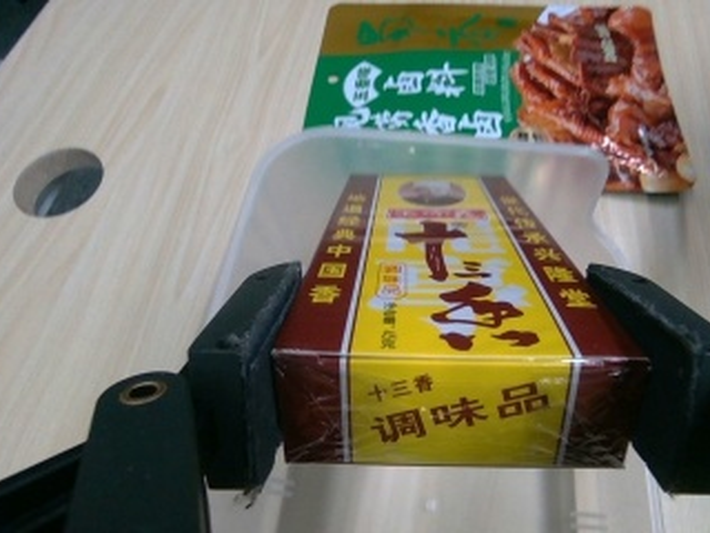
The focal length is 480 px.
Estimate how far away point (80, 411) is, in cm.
21.8
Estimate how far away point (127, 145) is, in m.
0.291
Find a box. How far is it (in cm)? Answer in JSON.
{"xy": [458, 360], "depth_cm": 7.3}
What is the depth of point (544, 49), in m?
0.316
